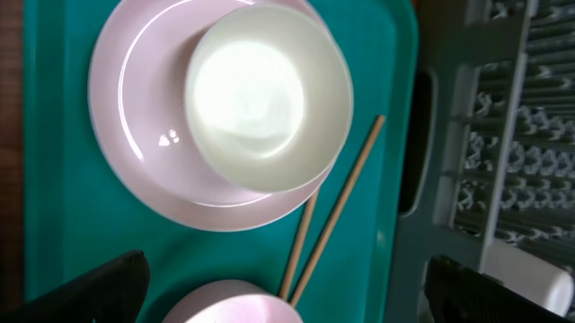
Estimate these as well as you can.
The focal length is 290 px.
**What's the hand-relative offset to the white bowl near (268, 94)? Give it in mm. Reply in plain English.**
15 mm to the left, 18 mm up and 162 mm forward in the hand's frame.

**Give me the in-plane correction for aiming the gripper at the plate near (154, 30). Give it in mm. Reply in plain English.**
You'd go 86 mm to the left and 66 mm up.

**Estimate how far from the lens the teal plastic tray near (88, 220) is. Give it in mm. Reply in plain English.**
191 mm, roughly.

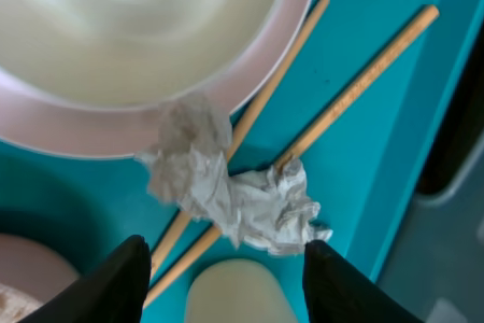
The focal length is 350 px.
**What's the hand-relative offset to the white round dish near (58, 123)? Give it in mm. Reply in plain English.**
77 mm to the left, 5 mm up and 74 mm forward in the hand's frame.

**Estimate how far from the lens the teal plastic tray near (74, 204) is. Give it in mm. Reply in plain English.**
187 mm, roughly.

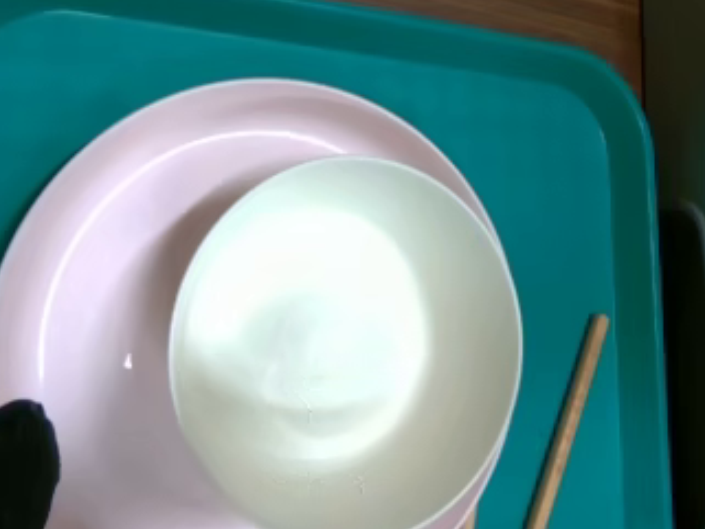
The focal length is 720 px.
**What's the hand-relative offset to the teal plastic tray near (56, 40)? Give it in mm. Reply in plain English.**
117 mm to the left, 10 mm up and 171 mm forward in the hand's frame.

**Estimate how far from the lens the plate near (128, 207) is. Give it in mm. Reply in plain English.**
239 mm, roughly.

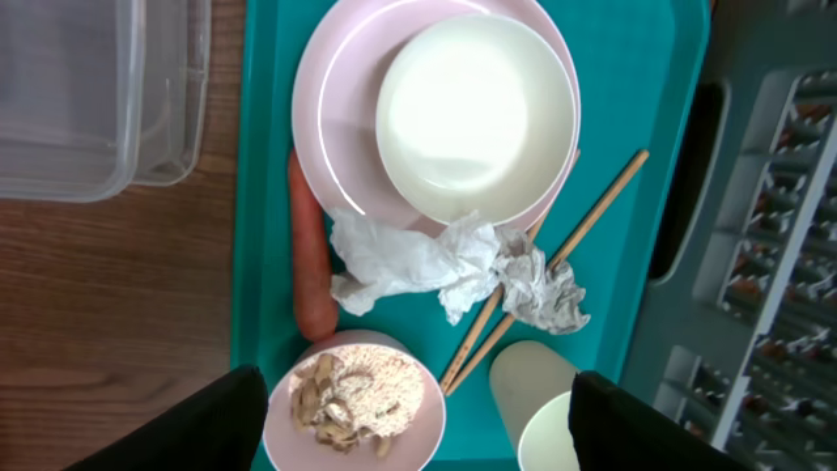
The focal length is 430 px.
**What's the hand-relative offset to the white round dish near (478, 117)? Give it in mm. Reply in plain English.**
39 mm to the right, 18 mm up and 223 mm forward in the hand's frame.

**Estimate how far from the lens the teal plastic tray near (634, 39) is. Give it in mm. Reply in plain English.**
299 mm, roughly.

